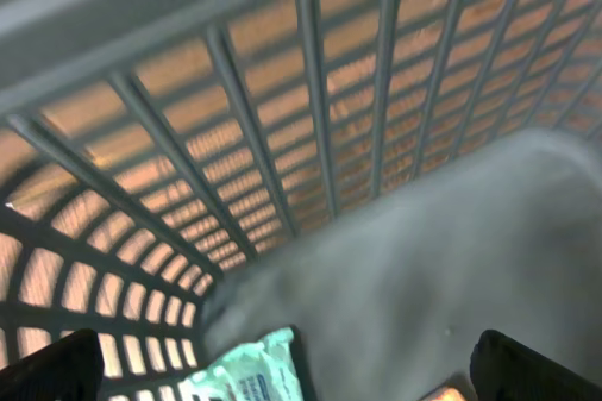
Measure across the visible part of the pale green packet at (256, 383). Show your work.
Actual size ≈ 6.6 cm
Edge pixels: (199, 392), (296, 377)
Apparent size = √((296 − 199)² + (392 − 377)²) = 98 px
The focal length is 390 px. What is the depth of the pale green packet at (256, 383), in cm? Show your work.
Depth = focal length × actual size ÷ apparent size = 390 × 6.6 ÷ 98 = 26.3 cm
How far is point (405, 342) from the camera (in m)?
0.29
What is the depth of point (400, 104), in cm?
22.1
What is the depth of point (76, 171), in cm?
15.9
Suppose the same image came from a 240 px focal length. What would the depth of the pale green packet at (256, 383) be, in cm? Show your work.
Depth = focal length × actual size ÷ apparent size = 240 × 6.6 ÷ 98 = 16.2 cm
